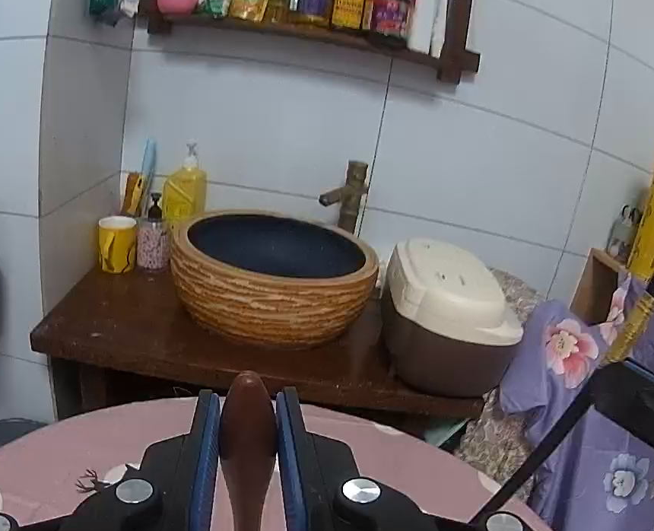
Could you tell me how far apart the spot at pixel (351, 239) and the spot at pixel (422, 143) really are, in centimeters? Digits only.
31.3

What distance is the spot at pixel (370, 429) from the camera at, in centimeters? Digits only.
63.5

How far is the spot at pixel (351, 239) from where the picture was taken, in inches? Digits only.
37.2

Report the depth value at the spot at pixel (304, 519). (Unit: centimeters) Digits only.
7.2

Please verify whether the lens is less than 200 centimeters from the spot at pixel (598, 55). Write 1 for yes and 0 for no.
1

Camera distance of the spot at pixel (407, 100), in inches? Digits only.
40.0

